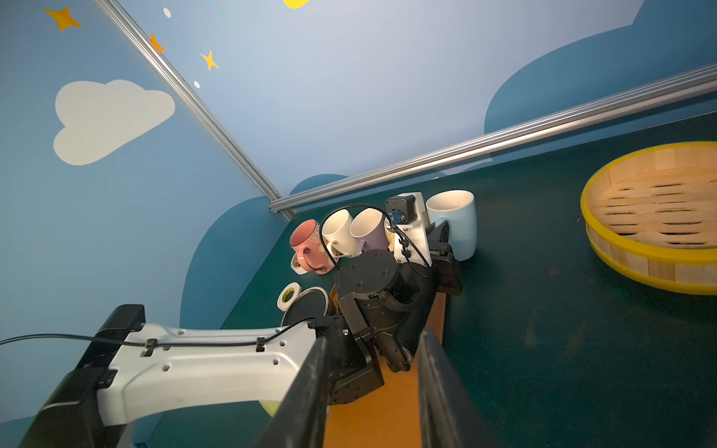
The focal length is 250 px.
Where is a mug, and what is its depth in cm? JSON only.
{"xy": [304, 241], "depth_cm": 60.1}
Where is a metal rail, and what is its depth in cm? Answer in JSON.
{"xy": [456, 154], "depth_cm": 60.3}
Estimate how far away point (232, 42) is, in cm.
63.5
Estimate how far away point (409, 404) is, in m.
0.358
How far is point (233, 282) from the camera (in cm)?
83.5
